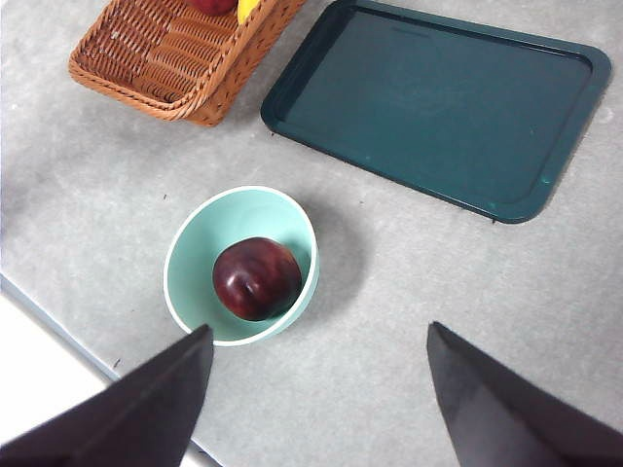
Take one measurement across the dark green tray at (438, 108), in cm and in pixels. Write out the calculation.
True size ≈ 27.0 cm
Opposite edges: (304, 40), (576, 146)
Size in the image = √((576 - 304)² + (146 - 40)²) = 292 px
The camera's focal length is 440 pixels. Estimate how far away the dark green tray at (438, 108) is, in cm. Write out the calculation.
Depth = focal length × true size / size in the image = 440 × 27.0 / 292 = 40.7 cm
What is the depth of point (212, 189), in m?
0.418
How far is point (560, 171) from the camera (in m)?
0.321
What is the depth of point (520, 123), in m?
0.346
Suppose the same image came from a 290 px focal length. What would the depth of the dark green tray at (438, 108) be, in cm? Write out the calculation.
Depth = focal length × true size / size in the image = 290 × 27.0 / 292 = 26.8 cm
